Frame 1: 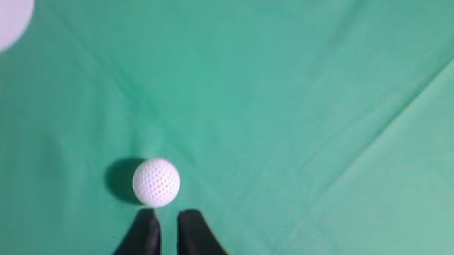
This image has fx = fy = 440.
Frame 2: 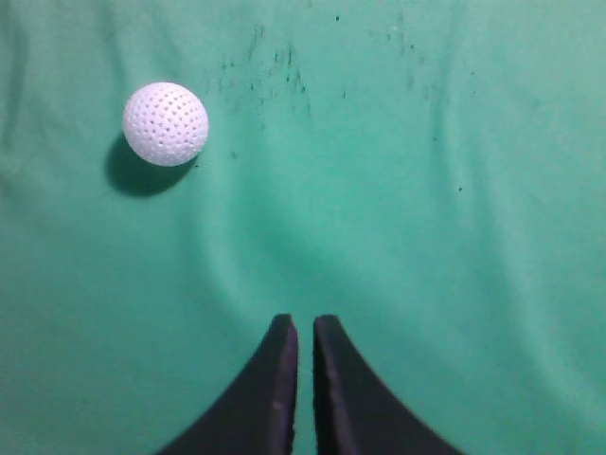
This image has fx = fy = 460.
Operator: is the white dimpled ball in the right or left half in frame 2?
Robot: left
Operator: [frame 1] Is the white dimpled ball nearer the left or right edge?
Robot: left
